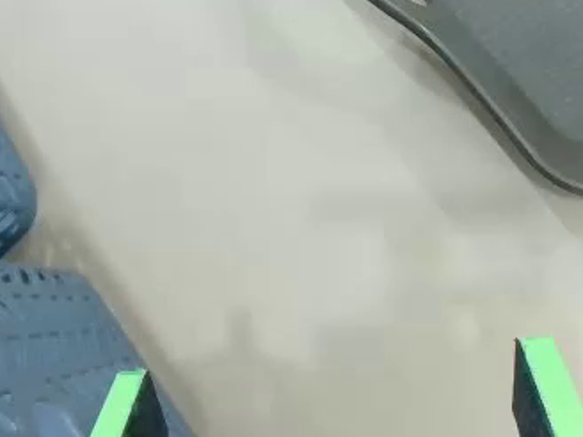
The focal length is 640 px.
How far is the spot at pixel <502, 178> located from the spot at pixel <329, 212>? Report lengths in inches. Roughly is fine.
3 in
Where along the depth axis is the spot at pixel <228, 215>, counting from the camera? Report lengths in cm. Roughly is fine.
26 cm
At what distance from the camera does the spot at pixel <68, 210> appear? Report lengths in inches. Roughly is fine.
11 in
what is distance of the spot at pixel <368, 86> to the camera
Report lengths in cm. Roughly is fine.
25 cm
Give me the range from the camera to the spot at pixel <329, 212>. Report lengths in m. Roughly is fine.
0.25 m
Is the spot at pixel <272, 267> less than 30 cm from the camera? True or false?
True
